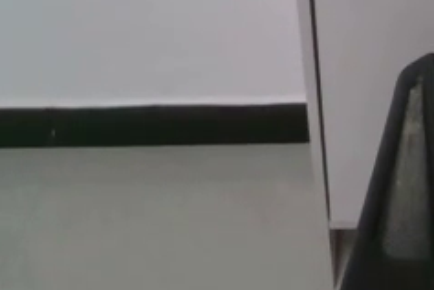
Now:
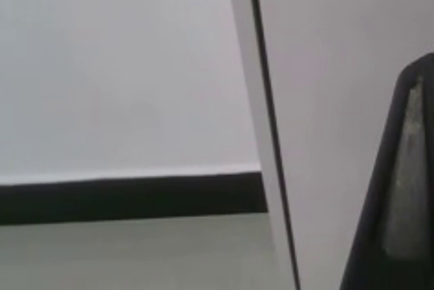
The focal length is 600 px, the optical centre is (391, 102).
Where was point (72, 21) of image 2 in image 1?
out of view
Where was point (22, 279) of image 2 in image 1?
[85, 189]
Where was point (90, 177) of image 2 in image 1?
[145, 103]
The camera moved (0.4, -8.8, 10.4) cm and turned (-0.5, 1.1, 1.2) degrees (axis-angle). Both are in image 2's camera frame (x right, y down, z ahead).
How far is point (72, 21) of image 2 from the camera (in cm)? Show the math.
Same point in image 1: out of view, so can't triangulate
Depth by eye ≈ 58.9 cm
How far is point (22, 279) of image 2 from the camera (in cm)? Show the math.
Same point in image 1: (85, 189)
Lens distortion: small
With the camera's turn undone = (85, 189) rotated by (0.5, -1.1, -1.2) degrees = (73, 191)
Parallax in y = 191 - 279 = -88 px
Pixels from centre = 191 - 102 = 89 px
Depth = (focal length × move down - pixels from centre × move ahead) / parallax = (600 × (-8.8) - 89 × 10.4) / (-88) = (-5280 - 925.6) / (-88) = -6205.6 / (-88) = 70.5 cm
